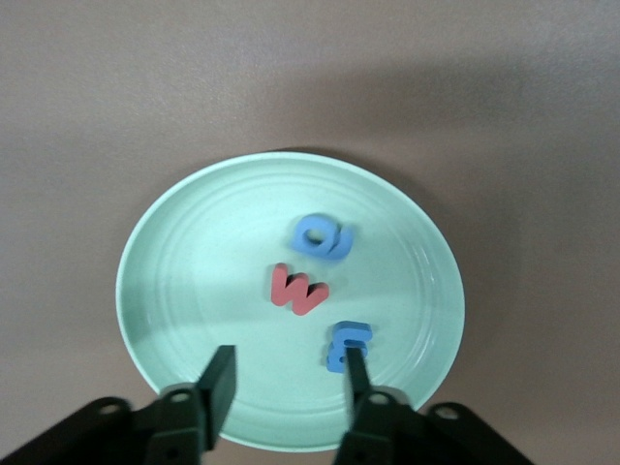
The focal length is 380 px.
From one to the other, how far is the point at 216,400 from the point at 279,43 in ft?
0.546

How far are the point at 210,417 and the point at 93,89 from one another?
0.179m

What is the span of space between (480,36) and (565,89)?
53mm

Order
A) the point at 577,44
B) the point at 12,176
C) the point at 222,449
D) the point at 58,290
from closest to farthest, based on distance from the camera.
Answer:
the point at 577,44 < the point at 12,176 < the point at 58,290 < the point at 222,449

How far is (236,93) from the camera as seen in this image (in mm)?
198

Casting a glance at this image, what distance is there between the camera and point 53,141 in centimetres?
21.1

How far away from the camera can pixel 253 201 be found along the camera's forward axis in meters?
0.210

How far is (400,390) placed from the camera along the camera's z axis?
0.785 feet

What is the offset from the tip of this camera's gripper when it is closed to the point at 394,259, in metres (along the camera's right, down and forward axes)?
(0.058, -0.049, 0.055)

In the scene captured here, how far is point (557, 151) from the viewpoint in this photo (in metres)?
0.202

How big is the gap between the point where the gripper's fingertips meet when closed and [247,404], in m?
0.116

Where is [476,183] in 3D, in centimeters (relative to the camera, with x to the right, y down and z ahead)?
(9.2, -3.0, 21.0)

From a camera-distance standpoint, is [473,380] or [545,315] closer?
[545,315]

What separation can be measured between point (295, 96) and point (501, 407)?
0.253 metres

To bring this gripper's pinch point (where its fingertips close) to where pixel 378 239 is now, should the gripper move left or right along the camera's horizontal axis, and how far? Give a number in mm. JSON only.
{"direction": "right", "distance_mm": 48}

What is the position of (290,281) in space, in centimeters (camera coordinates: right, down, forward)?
(-1.4, 2.7, 22.8)

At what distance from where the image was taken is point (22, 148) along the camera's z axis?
8.39 inches

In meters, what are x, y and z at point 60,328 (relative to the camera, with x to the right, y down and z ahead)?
(-0.174, 0.064, 0.257)

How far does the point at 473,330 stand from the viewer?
245mm

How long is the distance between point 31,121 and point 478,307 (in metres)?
0.286

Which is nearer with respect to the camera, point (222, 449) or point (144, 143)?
point (144, 143)

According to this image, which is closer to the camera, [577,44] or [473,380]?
[577,44]

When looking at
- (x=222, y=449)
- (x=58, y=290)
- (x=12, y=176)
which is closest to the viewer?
(x=12, y=176)

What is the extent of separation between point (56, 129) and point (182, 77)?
3.13 inches

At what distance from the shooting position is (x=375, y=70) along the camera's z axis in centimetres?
19.1

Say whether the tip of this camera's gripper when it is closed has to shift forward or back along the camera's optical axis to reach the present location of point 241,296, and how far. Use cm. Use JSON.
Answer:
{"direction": "forward", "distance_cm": 7.2}

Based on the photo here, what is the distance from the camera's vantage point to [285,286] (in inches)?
8.91
